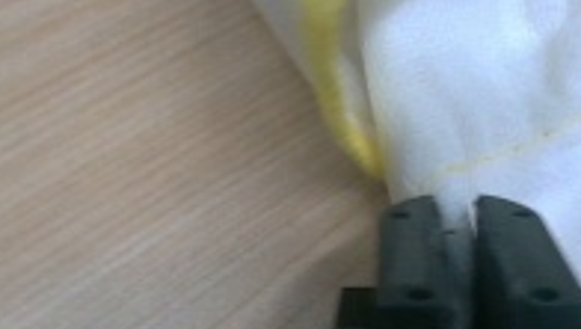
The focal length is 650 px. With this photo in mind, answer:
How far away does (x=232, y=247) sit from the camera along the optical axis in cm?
12.1

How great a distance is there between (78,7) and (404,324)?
11.6cm

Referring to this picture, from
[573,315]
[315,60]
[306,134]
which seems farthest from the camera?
[306,134]

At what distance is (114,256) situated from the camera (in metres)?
0.124

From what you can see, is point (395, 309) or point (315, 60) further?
point (315, 60)

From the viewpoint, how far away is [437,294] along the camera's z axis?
7.2cm

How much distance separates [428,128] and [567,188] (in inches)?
0.97

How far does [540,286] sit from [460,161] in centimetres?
3.6

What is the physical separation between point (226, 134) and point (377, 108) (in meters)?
0.038

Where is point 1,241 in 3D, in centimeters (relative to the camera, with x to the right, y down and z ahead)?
(-5.3, 1.5, 12.8)

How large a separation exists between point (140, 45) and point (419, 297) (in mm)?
96

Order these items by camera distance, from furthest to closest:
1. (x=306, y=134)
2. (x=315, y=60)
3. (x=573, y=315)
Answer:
1. (x=306, y=134)
2. (x=315, y=60)
3. (x=573, y=315)

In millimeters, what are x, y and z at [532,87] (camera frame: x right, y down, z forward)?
(43, -14, 110)

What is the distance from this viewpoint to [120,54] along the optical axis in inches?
5.80

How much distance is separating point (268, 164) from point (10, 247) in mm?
50

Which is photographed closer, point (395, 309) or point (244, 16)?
point (395, 309)

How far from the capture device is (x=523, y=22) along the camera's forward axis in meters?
0.118

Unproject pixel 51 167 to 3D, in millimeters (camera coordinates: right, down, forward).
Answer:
(-46, 1, 135)

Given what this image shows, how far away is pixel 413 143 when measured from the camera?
4.08 inches

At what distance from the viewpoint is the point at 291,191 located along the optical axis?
0.413 feet

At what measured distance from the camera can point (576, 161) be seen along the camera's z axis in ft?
0.329

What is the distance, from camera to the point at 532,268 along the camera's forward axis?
73 mm

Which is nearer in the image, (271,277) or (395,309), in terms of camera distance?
(395,309)
